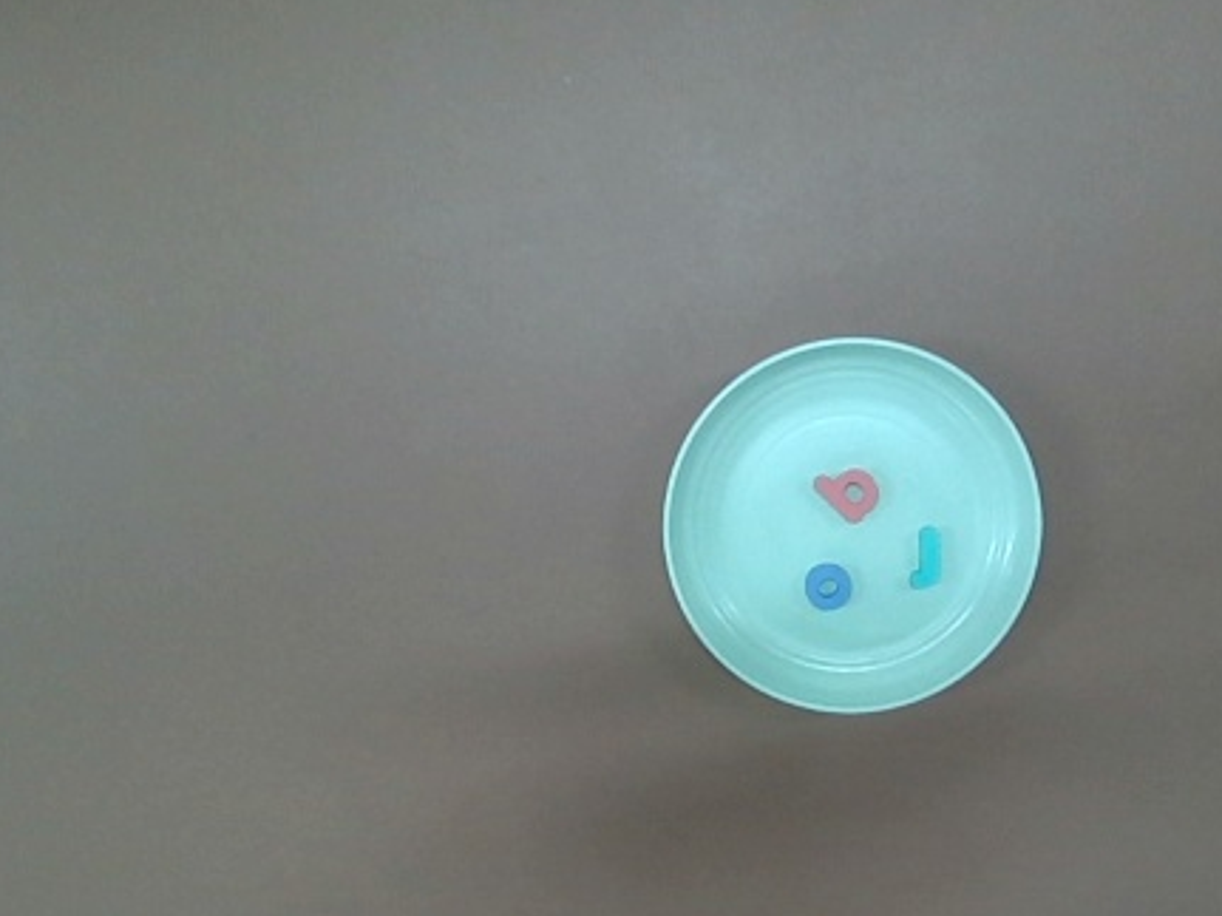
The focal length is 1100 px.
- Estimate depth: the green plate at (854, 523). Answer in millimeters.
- The depth is 594 millimeters.
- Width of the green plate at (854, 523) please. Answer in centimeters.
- Maybe 19.7 centimeters.
